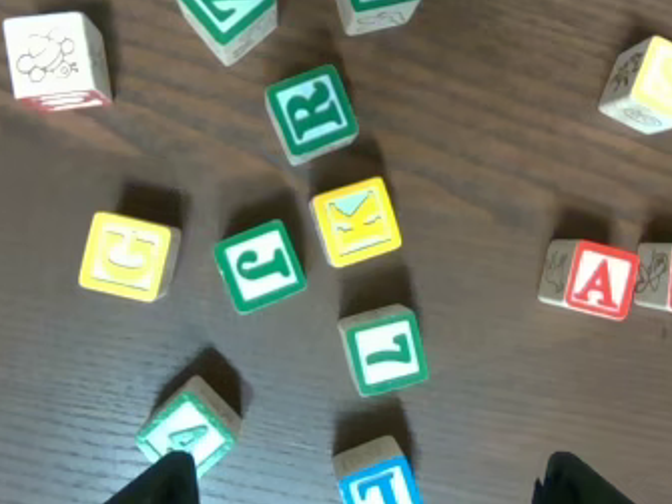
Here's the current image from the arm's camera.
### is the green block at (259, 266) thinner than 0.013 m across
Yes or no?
no

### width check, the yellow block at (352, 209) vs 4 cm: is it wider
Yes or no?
no

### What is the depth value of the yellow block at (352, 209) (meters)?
approximately 0.262 m

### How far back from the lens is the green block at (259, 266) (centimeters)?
approximately 25.8 cm

